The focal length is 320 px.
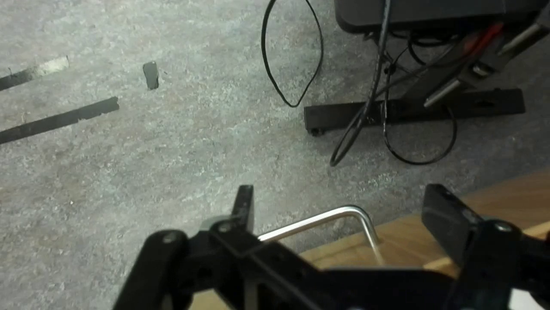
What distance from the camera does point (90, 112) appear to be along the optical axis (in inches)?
43.07

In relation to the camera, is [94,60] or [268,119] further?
[94,60]

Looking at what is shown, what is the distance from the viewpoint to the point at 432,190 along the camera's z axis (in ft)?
0.49

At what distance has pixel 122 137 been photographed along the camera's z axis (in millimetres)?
1063

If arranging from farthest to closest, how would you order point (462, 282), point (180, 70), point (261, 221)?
point (180, 70)
point (261, 221)
point (462, 282)

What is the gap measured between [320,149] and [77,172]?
2.667 ft

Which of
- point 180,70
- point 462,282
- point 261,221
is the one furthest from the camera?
point 180,70

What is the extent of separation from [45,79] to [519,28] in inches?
53.82

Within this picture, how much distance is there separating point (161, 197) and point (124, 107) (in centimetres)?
34.0

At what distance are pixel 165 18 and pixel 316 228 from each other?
2.912 ft

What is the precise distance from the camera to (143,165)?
103.8 centimetres

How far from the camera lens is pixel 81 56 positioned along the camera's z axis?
113.6 centimetres

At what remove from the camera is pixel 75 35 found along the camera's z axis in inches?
45.36

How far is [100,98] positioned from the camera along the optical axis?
109.8 centimetres

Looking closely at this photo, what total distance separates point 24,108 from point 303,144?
100.7cm

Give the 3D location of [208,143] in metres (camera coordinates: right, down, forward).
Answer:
(-0.218, -0.039, 1.022)

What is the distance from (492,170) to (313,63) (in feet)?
2.05

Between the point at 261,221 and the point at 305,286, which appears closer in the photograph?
the point at 305,286

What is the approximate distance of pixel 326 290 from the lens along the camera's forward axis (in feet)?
0.25

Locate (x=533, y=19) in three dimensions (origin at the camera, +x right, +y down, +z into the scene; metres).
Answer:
(0.192, -0.102, 0.236)

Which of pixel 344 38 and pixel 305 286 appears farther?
pixel 344 38

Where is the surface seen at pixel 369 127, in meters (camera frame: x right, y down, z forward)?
(0.287, -0.087, 0.971)

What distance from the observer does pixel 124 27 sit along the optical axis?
3.711ft
